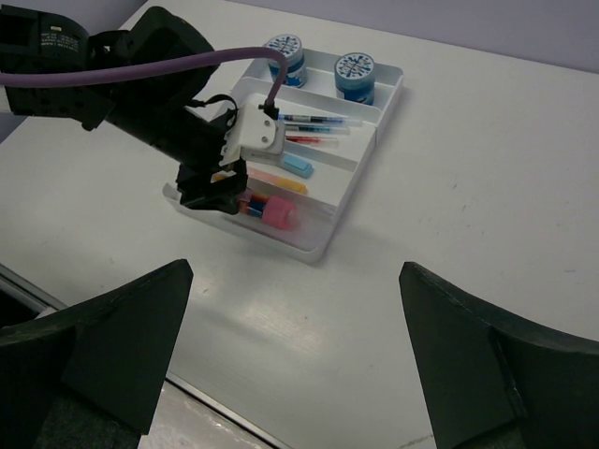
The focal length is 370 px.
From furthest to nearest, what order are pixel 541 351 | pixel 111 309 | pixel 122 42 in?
1. pixel 122 42
2. pixel 111 309
3. pixel 541 351

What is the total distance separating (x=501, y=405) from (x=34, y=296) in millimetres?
648

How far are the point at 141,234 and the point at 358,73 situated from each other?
417mm

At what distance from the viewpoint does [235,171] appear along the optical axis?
0.40m

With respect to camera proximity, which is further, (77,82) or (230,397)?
(230,397)

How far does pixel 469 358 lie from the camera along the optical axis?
8.5 centimetres

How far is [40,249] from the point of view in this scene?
0.58 meters

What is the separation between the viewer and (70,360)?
2.99 inches

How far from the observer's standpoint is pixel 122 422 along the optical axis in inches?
3.81

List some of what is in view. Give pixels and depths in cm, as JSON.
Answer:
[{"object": "tray", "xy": [328, 172], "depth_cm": 57.0}]

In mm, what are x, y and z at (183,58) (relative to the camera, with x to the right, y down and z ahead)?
(-100, -132, 293)

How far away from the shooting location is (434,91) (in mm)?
623

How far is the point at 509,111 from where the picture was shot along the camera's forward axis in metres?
0.58

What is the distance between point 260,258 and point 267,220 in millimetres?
56

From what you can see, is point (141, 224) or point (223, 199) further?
point (141, 224)

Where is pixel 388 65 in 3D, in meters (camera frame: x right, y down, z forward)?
(0.148, -0.286, 0.666)

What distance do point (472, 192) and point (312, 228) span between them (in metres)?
0.24

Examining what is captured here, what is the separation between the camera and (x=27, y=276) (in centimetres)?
55.7
